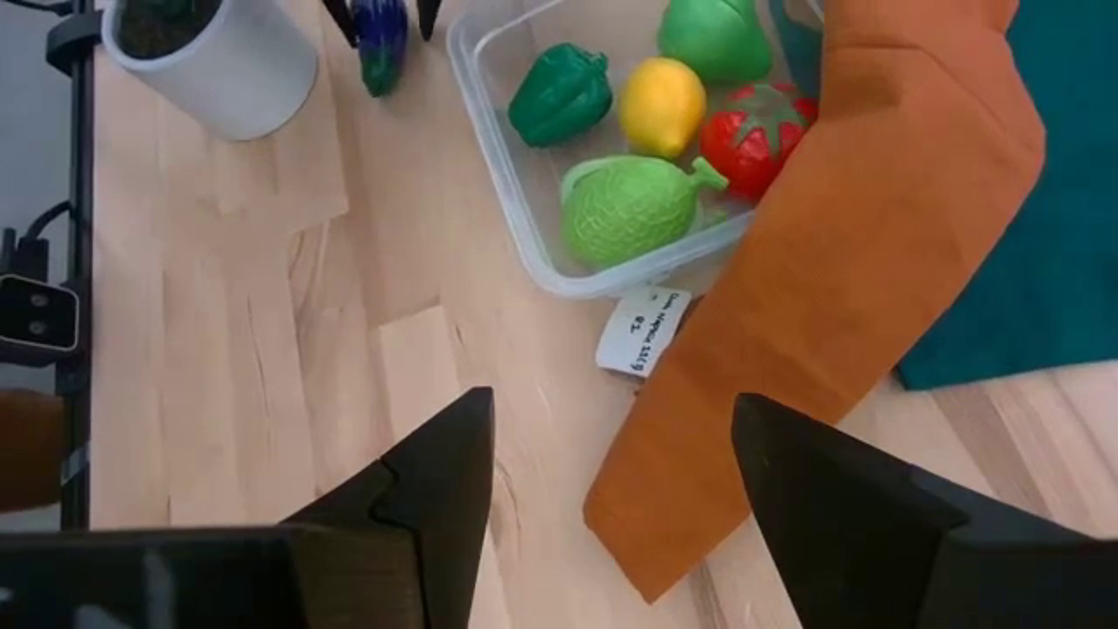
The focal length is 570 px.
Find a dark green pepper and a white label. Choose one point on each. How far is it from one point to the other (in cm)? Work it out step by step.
Dark green pepper: pixel (565, 96), depth: about 28.5 cm
White label: pixel (647, 317), depth: about 27.7 cm
Offset in the image plane: about 11.8 cm
Depth offset = 28.5 - 27.7 = 0.8 cm
Straight-line distance = sqrt(offset in the image plane^2 + depth offset^2) = sqrt(11.8^2 + 0.8^2) = 11.8 cm
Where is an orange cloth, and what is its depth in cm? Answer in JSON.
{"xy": [902, 186], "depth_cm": 19.6}
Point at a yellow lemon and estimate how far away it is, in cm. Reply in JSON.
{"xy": [666, 95], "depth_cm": 27.0}
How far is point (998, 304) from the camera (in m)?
0.248
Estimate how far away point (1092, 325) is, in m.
0.237
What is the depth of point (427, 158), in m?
0.346
